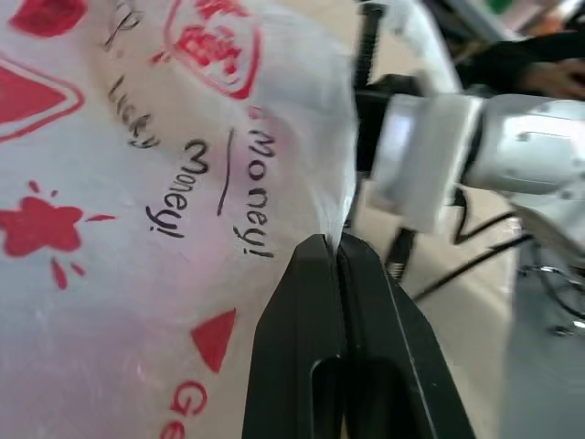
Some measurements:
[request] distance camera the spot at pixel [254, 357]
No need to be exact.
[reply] Approx. 6 cm.
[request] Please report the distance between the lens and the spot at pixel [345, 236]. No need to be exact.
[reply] Approx. 9 cm.
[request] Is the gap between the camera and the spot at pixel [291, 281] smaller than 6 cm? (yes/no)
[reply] No.
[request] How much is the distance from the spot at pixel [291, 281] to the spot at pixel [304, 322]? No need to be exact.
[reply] Approx. 1 cm.
